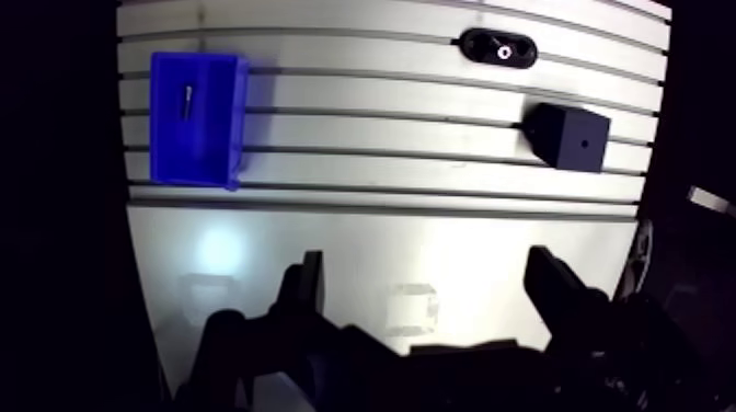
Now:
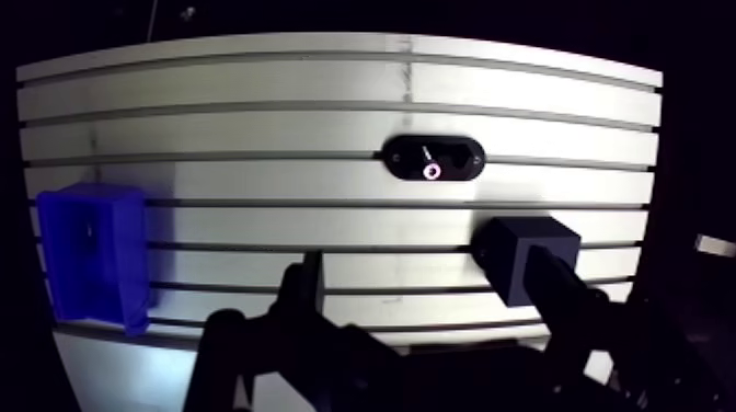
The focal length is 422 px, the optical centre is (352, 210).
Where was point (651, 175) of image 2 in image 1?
[660, 90]
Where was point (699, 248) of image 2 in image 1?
[692, 199]
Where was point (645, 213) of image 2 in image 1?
[655, 119]
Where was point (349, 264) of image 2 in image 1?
[426, 130]
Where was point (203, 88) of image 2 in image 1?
out of view
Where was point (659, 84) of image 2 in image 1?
[668, 18]
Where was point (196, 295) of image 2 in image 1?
[286, 157]
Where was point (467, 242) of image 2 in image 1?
[520, 121]
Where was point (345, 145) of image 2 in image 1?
[431, 30]
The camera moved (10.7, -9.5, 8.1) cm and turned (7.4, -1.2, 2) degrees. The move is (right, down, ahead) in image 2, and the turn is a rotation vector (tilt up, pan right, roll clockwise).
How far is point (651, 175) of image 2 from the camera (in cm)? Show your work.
Match in image 1: (660, 90)
Lens distortion: too large to triangulate
Depth ≈ 43.5 cm
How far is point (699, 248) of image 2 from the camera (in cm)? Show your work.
Match in image 1: (692, 199)
Lens distortion: too large to triangulate
Depth ≈ 154.5 cm
